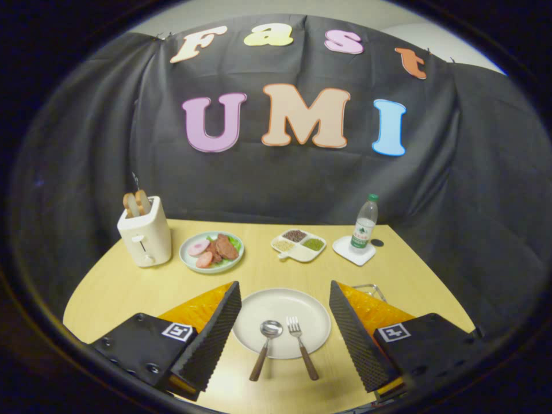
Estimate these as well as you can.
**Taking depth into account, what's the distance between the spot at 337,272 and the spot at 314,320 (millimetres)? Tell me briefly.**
Going straight from the spot at 337,272 to the spot at 314,320 covers 208 mm.

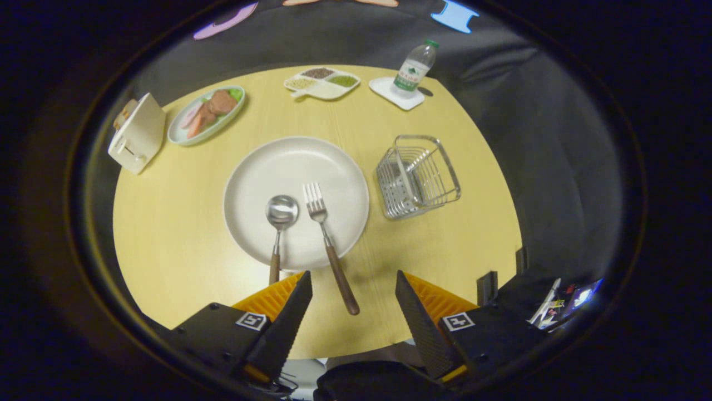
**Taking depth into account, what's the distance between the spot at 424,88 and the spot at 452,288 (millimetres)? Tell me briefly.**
Going straight from the spot at 424,88 to the spot at 452,288 covers 654 mm.

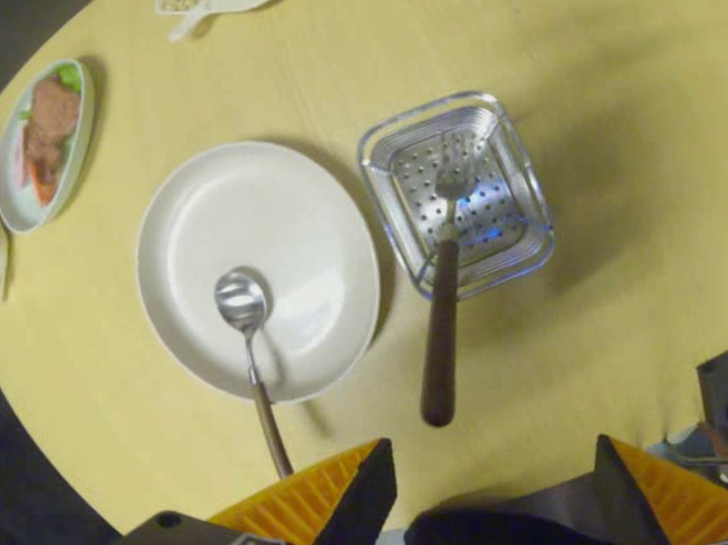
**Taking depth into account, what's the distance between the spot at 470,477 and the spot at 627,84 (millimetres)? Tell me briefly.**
Going straight from the spot at 470,477 to the spot at 627,84 covers 403 mm.

